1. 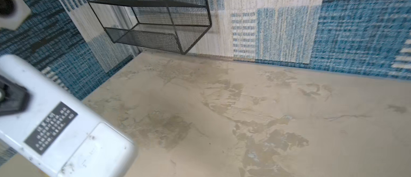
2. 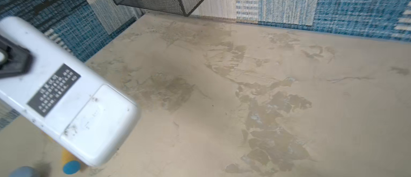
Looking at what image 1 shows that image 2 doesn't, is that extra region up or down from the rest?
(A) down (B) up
(B)
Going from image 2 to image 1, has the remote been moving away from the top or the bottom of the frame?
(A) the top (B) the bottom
(A)
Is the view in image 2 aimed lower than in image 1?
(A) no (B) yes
(B)
